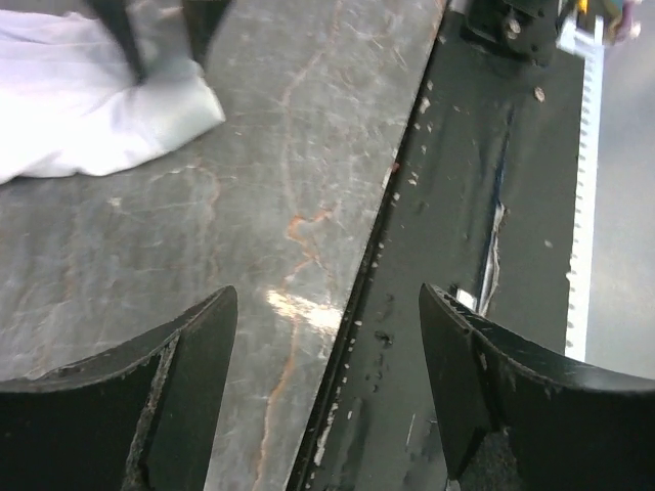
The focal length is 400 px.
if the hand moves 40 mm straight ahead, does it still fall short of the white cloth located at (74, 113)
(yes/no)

yes

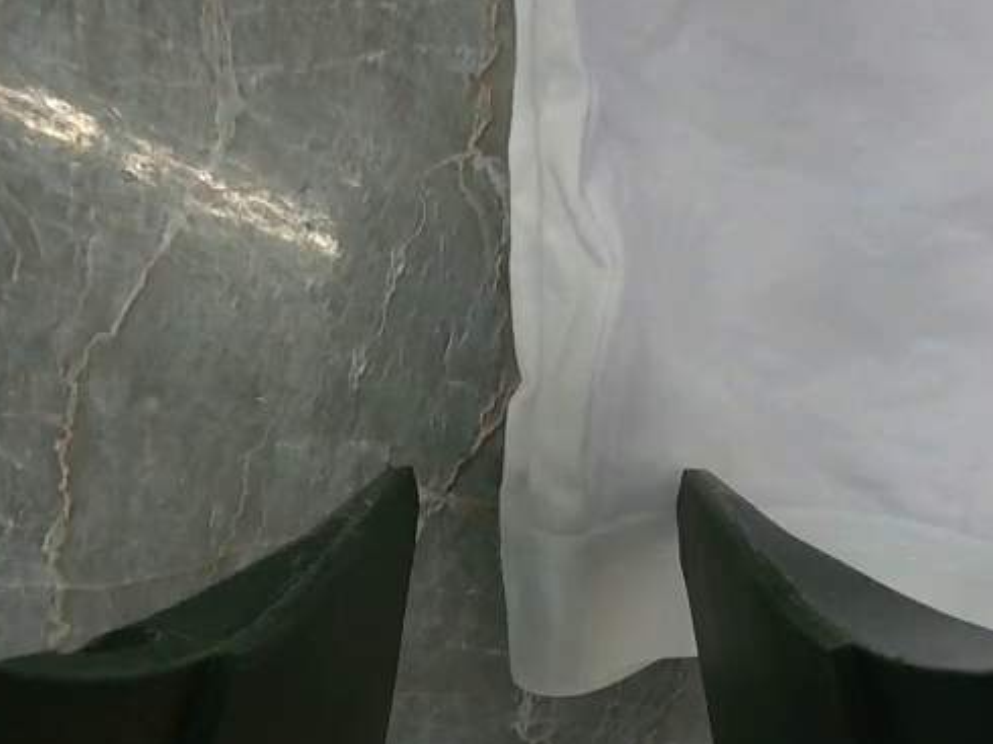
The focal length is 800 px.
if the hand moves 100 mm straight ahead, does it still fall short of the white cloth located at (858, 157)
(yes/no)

no

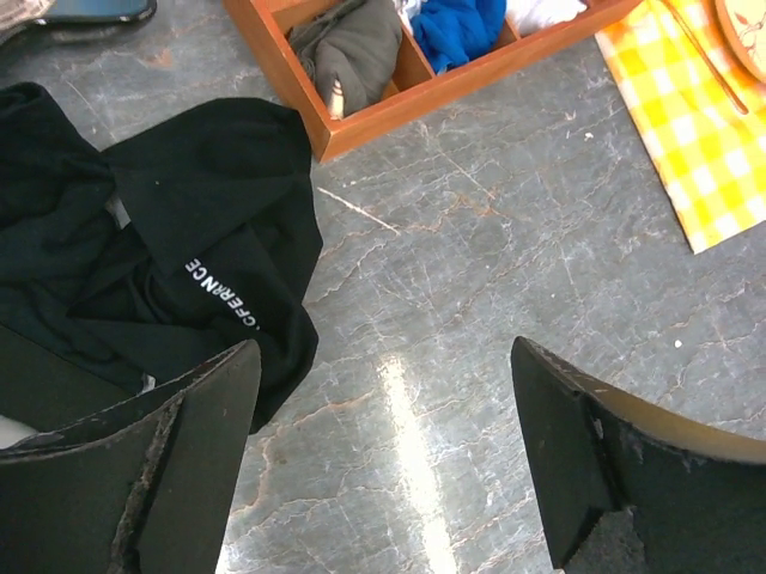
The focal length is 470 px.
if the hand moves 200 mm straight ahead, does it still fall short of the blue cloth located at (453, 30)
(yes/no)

yes

